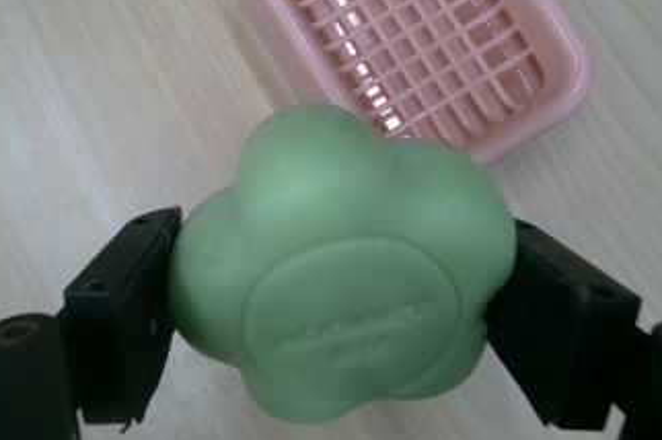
Question: How far into the scene is the green soap, counting from the camera?
Answer: 7 cm.

Question: What's the actual width across the green soap?
Answer: 6 cm.

